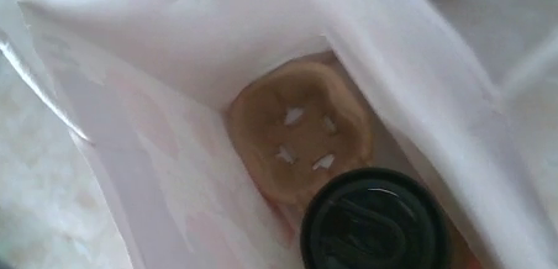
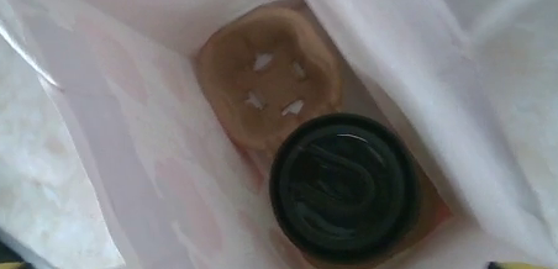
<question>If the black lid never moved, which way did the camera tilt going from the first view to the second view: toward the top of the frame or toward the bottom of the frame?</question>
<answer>Toward the bottom of the frame</answer>
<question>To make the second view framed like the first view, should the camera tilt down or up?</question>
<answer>Up</answer>
